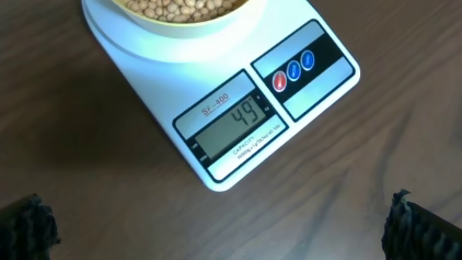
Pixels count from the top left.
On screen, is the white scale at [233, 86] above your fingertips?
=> Yes.
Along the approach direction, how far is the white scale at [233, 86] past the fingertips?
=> ~17 cm.
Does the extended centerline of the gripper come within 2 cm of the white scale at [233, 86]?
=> No.
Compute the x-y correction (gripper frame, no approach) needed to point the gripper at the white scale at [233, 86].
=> Right 1 cm and down 4 cm.
